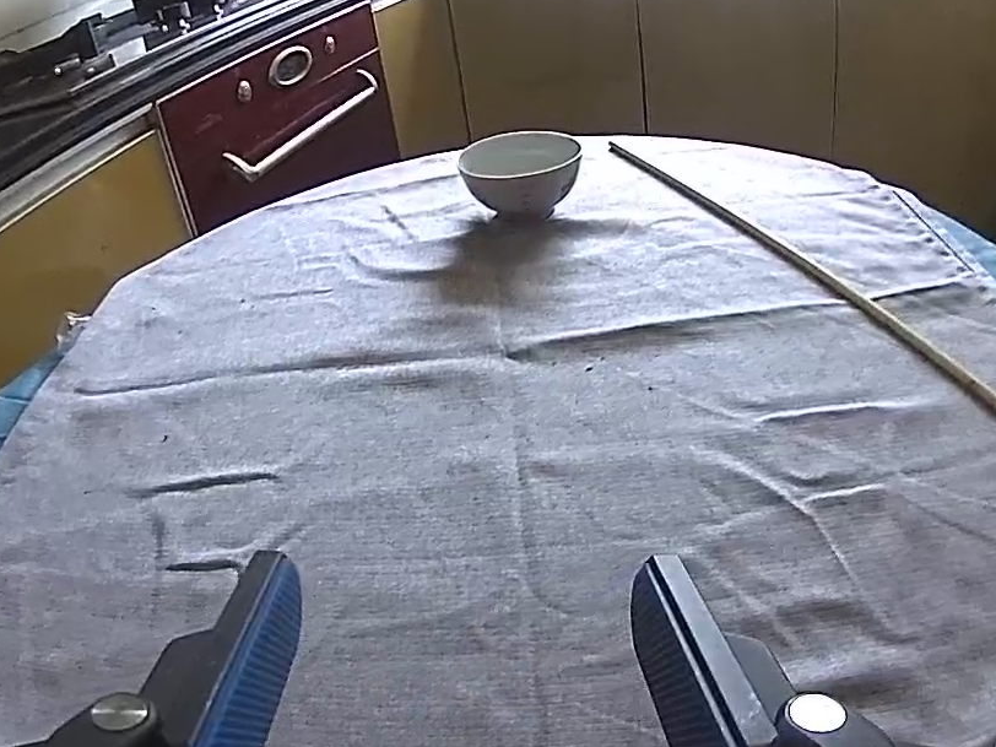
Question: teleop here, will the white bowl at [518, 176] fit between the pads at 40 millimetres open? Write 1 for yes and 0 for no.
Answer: 0

